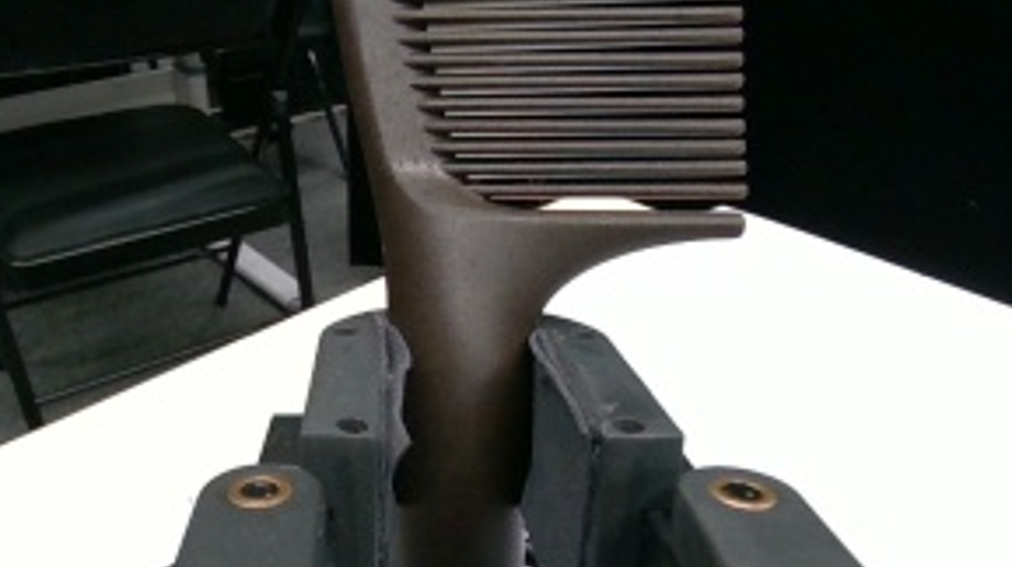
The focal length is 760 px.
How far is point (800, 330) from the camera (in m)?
0.388
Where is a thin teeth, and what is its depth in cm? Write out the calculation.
Location: (572, 57)
Edges: (414, 82), (740, 82)
Size in pixels = 740 - 414 = 326 px
Real size: about 4.3 cm
Depth = focal length * real size / size in pixels = 760 * 4.3 / 326 = 10.0 cm
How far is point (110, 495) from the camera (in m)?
0.312
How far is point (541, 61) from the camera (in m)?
0.100
